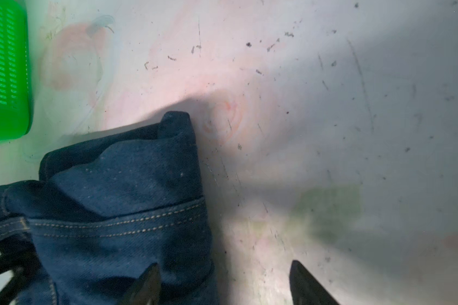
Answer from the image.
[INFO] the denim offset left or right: Left 7.4 cm.
